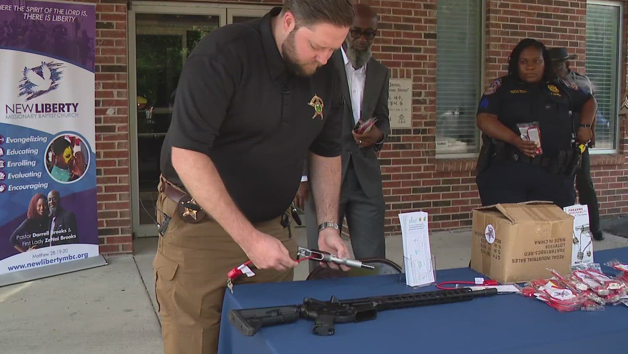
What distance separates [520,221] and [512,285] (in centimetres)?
22

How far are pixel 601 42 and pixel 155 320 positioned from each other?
19.7ft

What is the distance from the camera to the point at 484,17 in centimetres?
663

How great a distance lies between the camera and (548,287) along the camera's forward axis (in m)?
2.00

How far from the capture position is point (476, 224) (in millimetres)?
2343

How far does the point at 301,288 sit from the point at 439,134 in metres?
4.91

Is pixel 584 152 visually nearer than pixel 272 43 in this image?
No

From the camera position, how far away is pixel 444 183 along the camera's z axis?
6521 millimetres

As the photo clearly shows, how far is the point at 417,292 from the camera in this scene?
2036mm

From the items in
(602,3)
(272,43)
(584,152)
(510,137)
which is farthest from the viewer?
(602,3)

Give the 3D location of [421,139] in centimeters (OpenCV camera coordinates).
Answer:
(108, -38, 635)

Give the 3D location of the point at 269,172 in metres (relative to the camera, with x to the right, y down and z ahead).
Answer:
(-0.15, -0.01, 2.15)

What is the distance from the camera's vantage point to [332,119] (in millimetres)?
2400

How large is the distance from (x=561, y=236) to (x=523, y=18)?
5.04 meters

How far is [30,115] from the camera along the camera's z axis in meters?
4.79

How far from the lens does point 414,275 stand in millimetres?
2129

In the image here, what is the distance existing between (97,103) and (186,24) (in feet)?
4.04

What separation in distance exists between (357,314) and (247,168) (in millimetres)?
642

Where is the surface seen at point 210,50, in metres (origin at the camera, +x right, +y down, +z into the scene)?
(-0.32, -0.39, 1.97)

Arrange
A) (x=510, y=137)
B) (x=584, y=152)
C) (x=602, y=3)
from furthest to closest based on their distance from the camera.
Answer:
(x=602, y=3) > (x=584, y=152) > (x=510, y=137)

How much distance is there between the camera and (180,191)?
2179 mm

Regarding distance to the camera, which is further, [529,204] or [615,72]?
[615,72]

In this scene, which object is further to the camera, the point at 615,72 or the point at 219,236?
the point at 615,72
